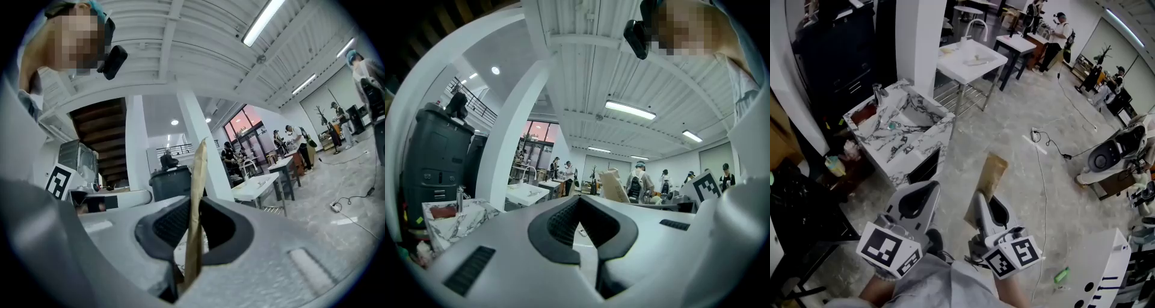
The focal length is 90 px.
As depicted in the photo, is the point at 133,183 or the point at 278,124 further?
the point at 278,124

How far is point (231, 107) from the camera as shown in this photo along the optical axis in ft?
19.835

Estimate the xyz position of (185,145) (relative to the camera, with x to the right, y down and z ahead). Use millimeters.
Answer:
(-795, -537, 7274)

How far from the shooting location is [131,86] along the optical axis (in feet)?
3.518

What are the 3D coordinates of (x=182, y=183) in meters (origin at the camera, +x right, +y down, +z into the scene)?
(-0.174, 0.406, 1.132)

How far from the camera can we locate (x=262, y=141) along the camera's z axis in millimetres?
4954

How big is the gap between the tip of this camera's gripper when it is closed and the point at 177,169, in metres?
1.113

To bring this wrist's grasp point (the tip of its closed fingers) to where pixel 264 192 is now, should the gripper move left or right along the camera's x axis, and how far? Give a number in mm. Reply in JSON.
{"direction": "right", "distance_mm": 831}

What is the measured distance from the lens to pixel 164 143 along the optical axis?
266.49 inches

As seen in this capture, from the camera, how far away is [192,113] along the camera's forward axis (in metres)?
1.176

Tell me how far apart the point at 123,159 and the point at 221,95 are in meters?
2.955

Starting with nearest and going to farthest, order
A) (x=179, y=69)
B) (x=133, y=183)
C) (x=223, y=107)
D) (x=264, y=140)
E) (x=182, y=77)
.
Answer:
(x=133, y=183)
(x=179, y=69)
(x=182, y=77)
(x=264, y=140)
(x=223, y=107)

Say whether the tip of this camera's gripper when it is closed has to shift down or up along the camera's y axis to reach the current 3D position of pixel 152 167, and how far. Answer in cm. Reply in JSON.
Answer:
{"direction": "down", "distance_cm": 35.4}

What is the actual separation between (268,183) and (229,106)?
258.56 inches

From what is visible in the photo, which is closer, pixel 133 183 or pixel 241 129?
pixel 133 183

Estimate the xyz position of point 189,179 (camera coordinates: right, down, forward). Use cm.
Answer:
(-8.4, 37.7, 119.9)

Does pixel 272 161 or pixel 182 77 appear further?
pixel 272 161

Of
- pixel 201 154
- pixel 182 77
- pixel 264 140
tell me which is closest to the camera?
pixel 201 154

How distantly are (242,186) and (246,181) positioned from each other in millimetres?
125

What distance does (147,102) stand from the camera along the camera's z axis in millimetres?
4122

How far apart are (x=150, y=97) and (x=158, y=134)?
2955 millimetres

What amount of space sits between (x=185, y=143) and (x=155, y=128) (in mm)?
2633

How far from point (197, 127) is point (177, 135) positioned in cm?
633.3

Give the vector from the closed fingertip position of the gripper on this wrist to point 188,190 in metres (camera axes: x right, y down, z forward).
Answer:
(-0.082, 0.452, 1.024)

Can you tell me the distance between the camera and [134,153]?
99.4cm

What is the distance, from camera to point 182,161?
6.749 m

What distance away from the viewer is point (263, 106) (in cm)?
276.3
